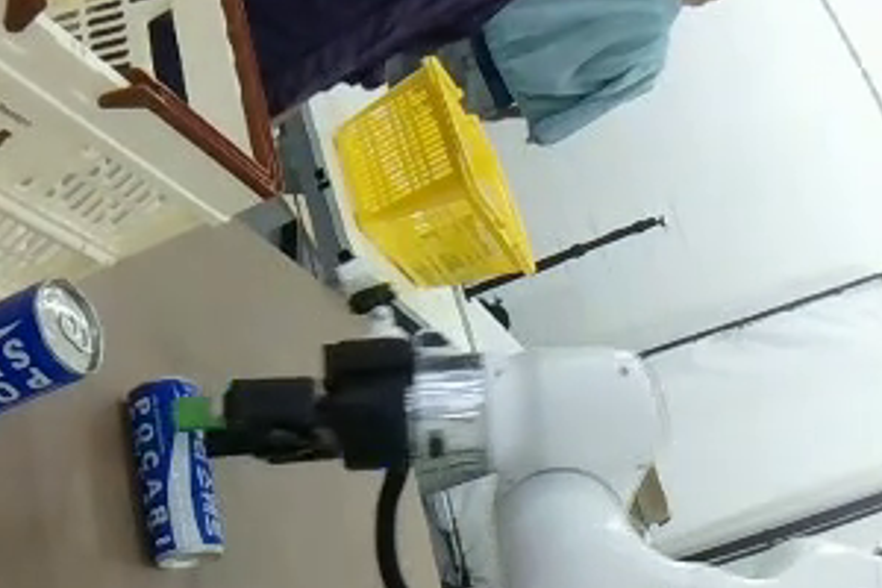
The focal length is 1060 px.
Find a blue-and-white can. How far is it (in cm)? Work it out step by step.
Location: (183, 530)
Edge pixels: (158, 379), (187, 565)
Apparent span = √((187 - 158)² + (565 - 379)²) = 188 px
Real span ≈ 14.0 cm
Distance from the camera = focal length · real span / apparent span = 1060 · 14.0 / 188 = 78.9 cm
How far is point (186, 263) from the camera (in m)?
0.969
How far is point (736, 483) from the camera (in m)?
4.280
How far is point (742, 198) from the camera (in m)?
4.458
